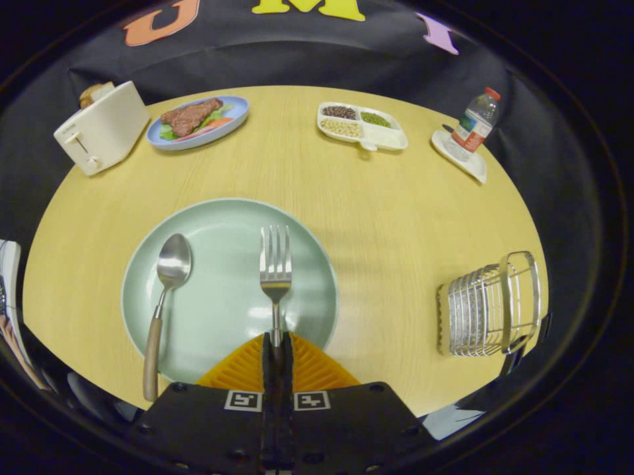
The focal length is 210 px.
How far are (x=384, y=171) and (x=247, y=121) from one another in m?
0.27

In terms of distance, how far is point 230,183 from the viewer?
0.824 feet

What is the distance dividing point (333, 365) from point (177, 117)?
0.46 metres

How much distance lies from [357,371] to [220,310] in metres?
0.14

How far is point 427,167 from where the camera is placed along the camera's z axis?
12.64 inches

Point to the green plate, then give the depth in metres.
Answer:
(225, 224), 0.206 metres

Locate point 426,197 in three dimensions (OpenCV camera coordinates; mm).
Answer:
(165, -67, 282)

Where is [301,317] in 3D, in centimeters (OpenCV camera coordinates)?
(-1.2, 7.9, 17.2)

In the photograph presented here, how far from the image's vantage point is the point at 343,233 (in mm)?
232

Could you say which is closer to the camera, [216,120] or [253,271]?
[253,271]

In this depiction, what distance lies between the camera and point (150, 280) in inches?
6.30

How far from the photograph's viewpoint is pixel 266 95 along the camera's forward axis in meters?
0.41

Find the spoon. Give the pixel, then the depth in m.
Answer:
[174,260], 0.173 m

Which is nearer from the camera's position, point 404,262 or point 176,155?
point 404,262

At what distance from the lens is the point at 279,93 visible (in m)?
0.42

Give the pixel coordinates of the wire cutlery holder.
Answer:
(489, 305)

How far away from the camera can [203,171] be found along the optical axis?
10.10 inches

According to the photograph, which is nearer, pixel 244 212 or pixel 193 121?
pixel 244 212

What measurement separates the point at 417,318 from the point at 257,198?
0.790 ft

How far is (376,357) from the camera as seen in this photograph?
0.17m
